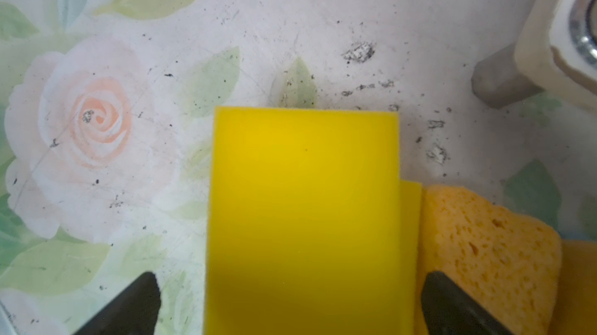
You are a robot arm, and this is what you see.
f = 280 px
Give me the fingertip distance to the top yellow sponge at (305, 282). I need it in inches.
Answer:
Approximately 0.3 inches.
